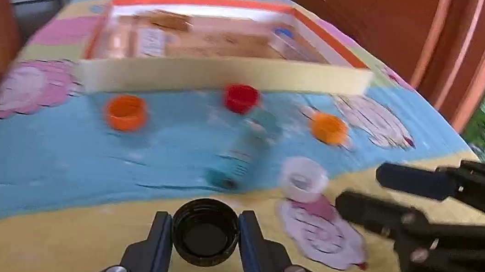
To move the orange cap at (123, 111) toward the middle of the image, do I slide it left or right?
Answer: Right
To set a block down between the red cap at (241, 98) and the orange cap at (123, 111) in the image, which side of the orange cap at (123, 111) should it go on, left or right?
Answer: Right
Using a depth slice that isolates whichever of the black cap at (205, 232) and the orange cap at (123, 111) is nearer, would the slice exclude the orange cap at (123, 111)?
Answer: Yes
